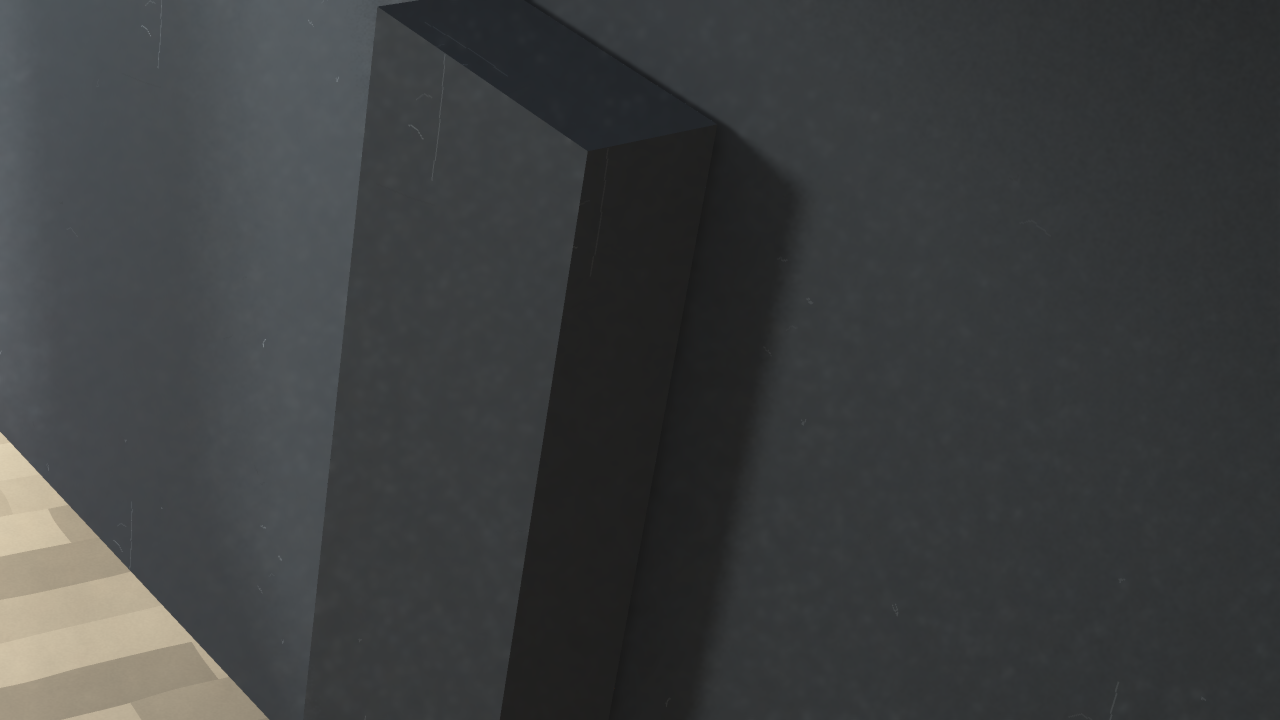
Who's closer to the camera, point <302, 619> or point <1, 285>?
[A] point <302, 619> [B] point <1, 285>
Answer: A
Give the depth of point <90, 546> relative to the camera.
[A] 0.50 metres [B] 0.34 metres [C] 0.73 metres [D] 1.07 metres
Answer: C
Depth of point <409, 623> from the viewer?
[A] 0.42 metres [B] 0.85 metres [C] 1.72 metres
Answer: A
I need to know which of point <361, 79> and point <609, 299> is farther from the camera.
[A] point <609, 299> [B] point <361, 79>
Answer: B
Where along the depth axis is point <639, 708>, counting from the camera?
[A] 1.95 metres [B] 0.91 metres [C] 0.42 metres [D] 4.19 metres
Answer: C
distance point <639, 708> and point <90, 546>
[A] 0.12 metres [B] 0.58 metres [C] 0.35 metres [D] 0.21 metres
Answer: C
